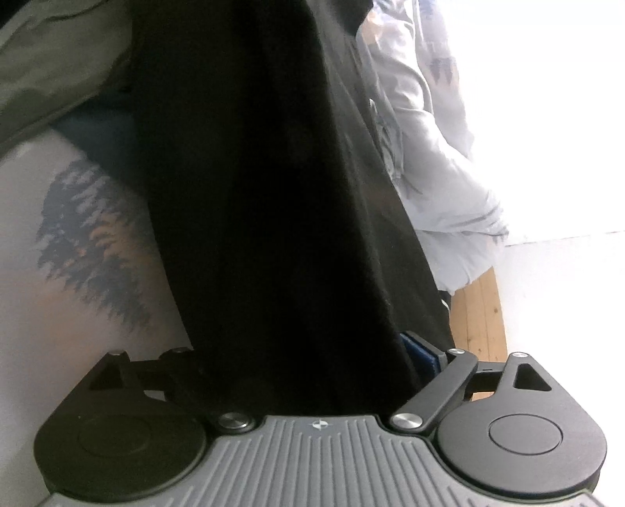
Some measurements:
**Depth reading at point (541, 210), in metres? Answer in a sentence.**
The distance between the lens and point (541, 210) is 1.238 meters.

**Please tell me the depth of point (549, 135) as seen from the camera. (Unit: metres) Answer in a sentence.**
In this image, the depth of point (549, 135) is roughly 0.942 meters.

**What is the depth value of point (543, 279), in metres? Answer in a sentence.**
From the look of it, point (543, 279) is 1.341 meters from the camera.

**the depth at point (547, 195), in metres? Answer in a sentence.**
The camera depth at point (547, 195) is 1.162 meters.

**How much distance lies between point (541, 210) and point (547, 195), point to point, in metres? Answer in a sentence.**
As the crow flies, point (541, 210) to point (547, 195) is 0.103 meters.

